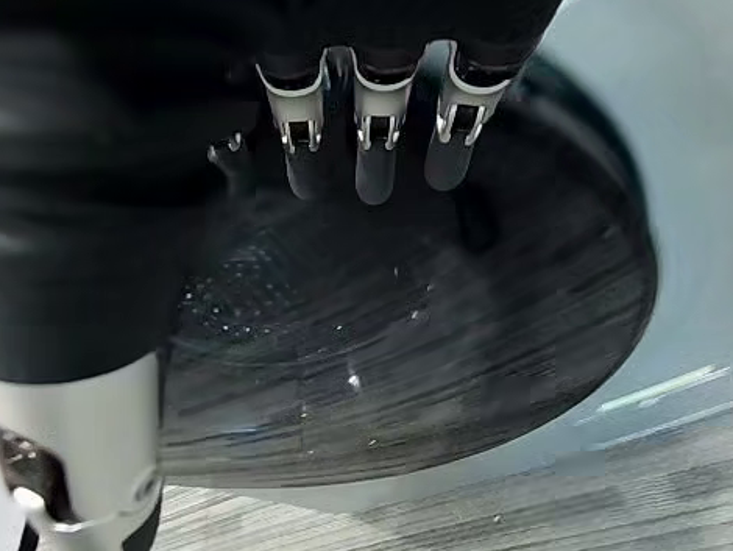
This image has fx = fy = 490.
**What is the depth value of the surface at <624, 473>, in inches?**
22 inches.

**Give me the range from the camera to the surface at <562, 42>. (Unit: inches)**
7 inches.

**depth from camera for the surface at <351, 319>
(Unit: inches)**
11 inches.

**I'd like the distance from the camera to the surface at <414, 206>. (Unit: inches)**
8 inches.

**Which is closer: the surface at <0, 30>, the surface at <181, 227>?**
The surface at <0, 30>.

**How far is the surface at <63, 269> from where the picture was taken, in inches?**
2 inches.

